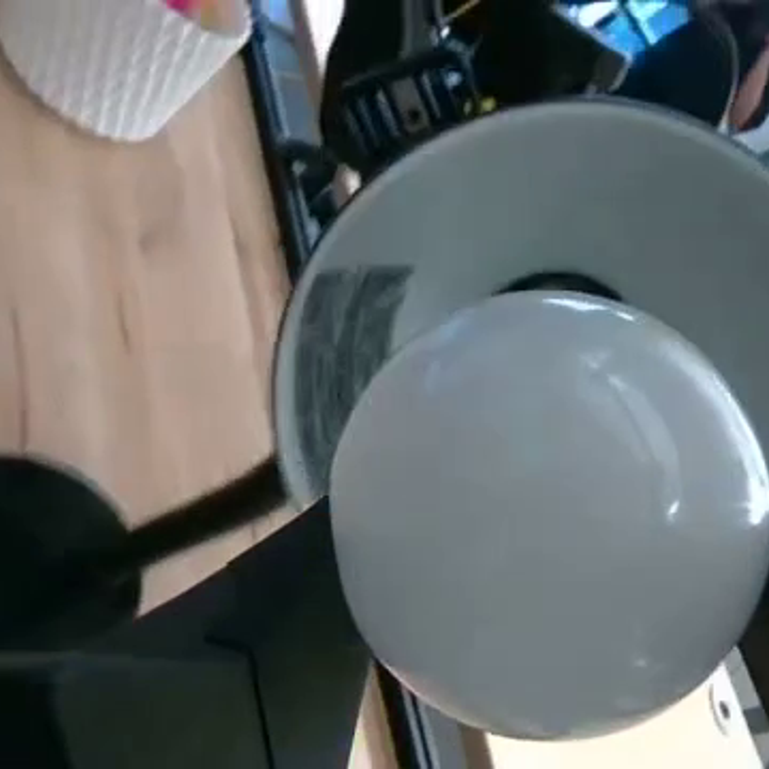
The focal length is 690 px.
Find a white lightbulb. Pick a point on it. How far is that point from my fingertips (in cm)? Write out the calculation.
Where the fingertips would meet: at (553, 503), depth ≈ 10.9 cm
White lightbulb: at (550, 513), depth ≈ 7.5 cm
Forward = object depth − fingertip depth = 7.5 − 10.9 = -3.4 cm
Right of the fingertips ≈ -0.4 cm
Down from the fingertips ≈ -0.5 cm
Total distance = √(forward² + right² + down²) = √((-3.4)² + (-0.4)² + (-0.5)²) = 3.5 cm
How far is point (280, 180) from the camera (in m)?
0.650
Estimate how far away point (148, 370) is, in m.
0.456
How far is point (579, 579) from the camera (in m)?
0.075
